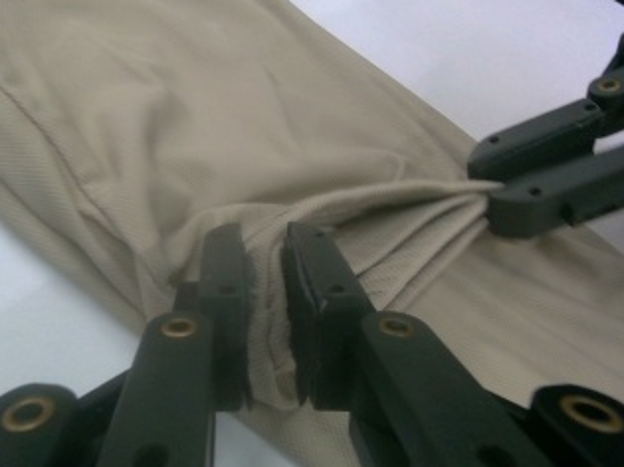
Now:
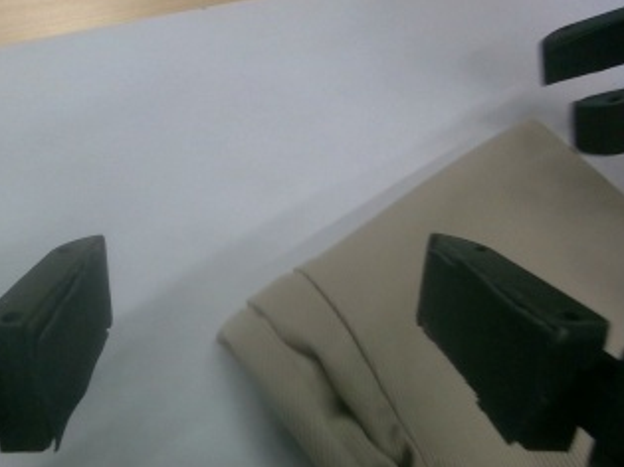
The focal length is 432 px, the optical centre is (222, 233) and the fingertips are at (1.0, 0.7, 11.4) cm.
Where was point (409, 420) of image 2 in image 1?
[199, 291]
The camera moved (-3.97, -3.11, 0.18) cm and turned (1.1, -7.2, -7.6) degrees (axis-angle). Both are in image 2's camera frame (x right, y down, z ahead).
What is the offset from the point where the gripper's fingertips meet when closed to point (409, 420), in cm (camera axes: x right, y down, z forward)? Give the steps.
In image 1: (199, 291)
Lens distortion: small
Without the rotation = (199, 291) rotated by (-1.1, 7.2, 7.6) degrees = (245, 299)
Disparity in x = 245 - 409 = -164 px
Pixels from centre = 245 - 222 = 23 px
Depth = (focal length * move right - pixels from centre * move ahead) / disparity = (432 * (-3.97) - 23 * 0.18) / (-164) = (-1715.04 - 4.14) / (-164) = -1719.18 / (-164) = 10.5 cm
Right of the camera = (x - centre x) * depth / focal length = (409 - 222) * 10.5 / 432 = 4.5 cm
Down from the camera = (y - centre y) * depth / focal length = (420 - 233) * 10.5 / 432 = 4.5 cm
Offset = (right, down, depth) - fingertips = (4.5, 4.5, 10.5) - (1.0, 0.7, 11.4) = (3.5, 3.8, -0.9) cm
Is that point where the fingertips would close? no
